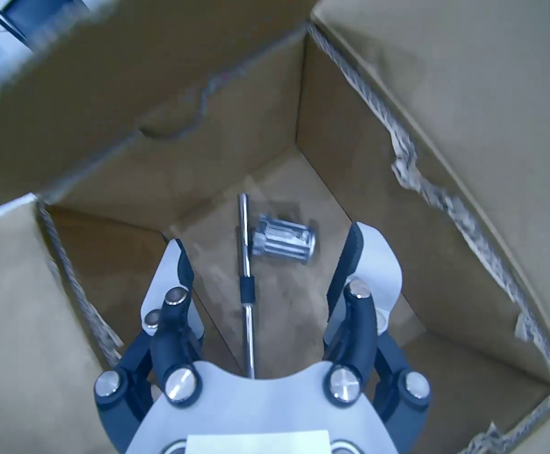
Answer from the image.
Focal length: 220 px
Work out how far the thin metal rod at (245, 264) is from the camera's viewpoint. Give it in centimetres. No need to be exact. Answer in a sentence.
It's about 27 cm away.

Tell me how far into the scene the short ribbed metal sleeve at (284, 244) sits, measured from the camera. Give it in centimetres. No need to be exact. Answer in a sentence.
It's about 25 cm away.

Distance between the surface at (289, 216) and the surface at (316, 351) please
Give it in centimetres. No need to be exact. Tell me briefly.
~17 cm

How far is the cardboard box at (352, 121) from me, looking through this camera, in centimetres? No need to be exact. Tell me briefly.
Somewhere near 17 cm.

I need to know which is nearer the camera, the surface at (291, 169) or the surface at (331, 33). Answer in a sentence.
The closer one is the surface at (331, 33).

Which is nearest the camera out of the surface at (289, 216) and the surface at (49, 157)? Answer in a sentence.
The surface at (49, 157) is closest.

Could you tell me how far apart the thin metal rod at (245, 264) and the cardboard box at (352, 121) really are, in centimetres? No need to be exact. Tell me briefly.
roughly 19 cm

